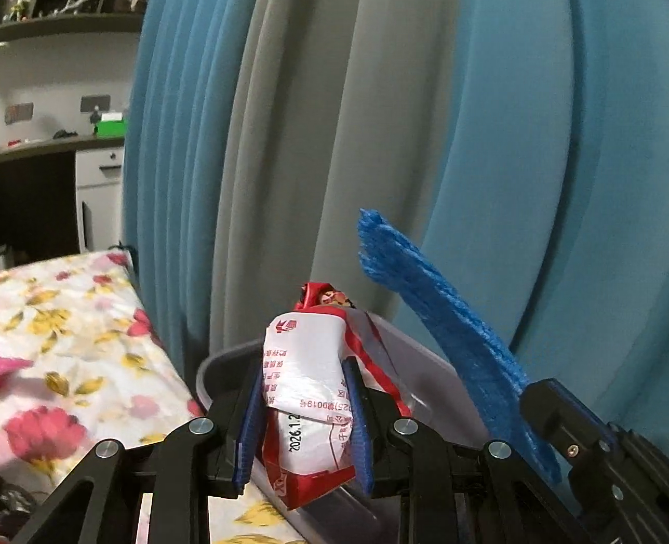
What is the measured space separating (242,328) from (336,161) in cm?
27.2

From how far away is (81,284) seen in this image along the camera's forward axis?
34.4 cm

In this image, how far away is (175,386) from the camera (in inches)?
9.92

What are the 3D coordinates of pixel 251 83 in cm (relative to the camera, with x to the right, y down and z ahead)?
(-9.1, -22.2, 31.4)

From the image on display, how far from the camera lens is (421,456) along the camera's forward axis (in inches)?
2.55

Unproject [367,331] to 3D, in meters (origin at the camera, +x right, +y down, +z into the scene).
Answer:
(0.016, 0.028, 0.147)

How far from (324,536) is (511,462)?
0.132 meters

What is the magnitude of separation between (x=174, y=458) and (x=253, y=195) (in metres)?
0.346

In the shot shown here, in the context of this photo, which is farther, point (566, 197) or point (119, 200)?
point (119, 200)

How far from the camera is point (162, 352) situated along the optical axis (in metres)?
0.286

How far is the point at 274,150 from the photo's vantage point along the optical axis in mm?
355

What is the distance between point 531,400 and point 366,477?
95 mm

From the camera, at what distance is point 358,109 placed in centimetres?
29.7

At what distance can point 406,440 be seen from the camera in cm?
7.1

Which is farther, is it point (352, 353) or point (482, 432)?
point (482, 432)

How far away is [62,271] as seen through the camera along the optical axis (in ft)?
1.164

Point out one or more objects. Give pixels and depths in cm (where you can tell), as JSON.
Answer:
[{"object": "dark desk", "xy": [17, 167]}, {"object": "floral sheet", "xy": [48, 333], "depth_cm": 24.4}]

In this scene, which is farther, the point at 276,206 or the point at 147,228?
the point at 147,228
